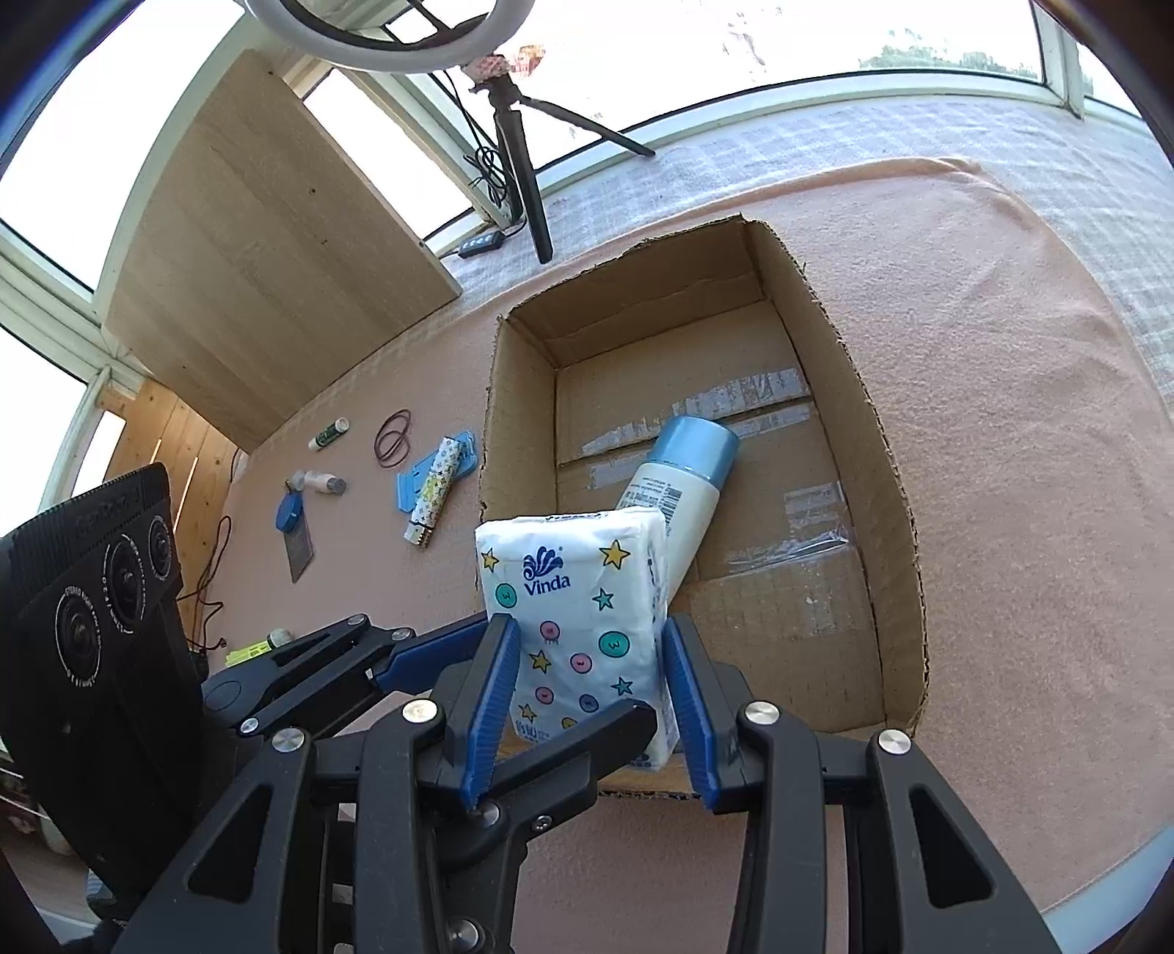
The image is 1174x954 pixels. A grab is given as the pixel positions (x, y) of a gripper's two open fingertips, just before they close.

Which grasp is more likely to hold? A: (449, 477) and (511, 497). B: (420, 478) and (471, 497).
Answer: B

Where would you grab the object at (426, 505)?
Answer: [[422, 477], [469, 498]]

